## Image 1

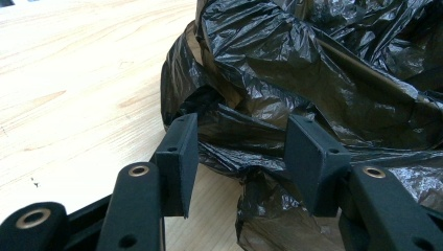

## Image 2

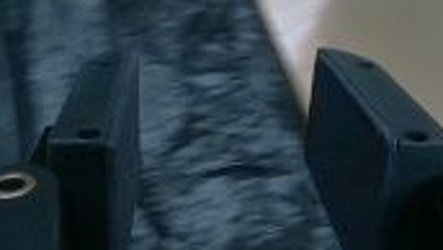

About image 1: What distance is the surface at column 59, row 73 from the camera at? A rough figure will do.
26 centimeters
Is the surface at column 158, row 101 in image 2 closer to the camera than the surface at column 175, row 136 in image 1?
No
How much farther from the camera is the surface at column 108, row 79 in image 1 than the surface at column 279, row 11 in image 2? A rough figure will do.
6 centimeters
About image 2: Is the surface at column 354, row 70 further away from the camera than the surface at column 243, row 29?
No
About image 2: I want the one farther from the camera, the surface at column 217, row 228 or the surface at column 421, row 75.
The surface at column 421, row 75
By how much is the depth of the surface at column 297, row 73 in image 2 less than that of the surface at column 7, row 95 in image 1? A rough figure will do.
4 centimeters
